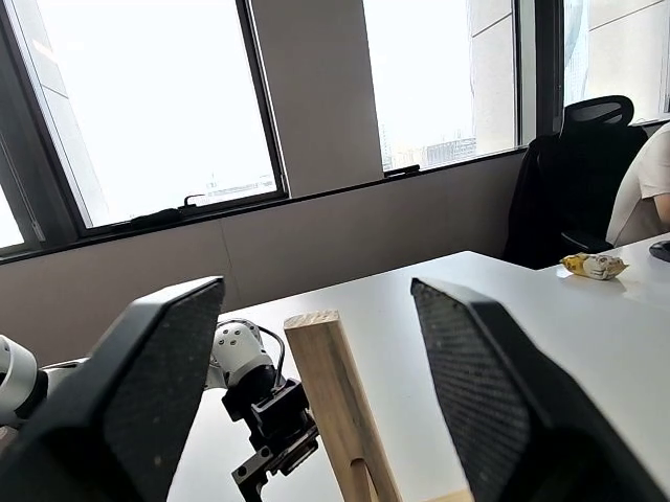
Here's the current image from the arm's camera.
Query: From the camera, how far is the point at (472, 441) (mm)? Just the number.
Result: 70
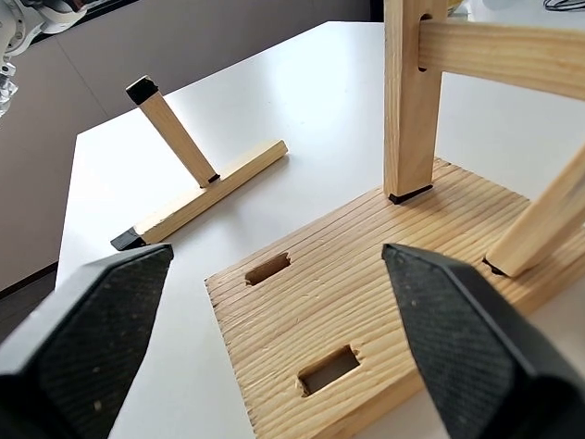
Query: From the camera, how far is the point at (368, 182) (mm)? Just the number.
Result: 297
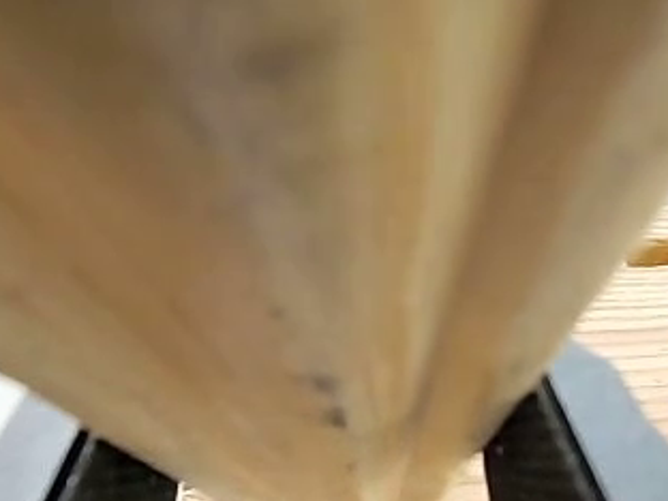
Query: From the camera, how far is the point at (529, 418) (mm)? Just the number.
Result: 71
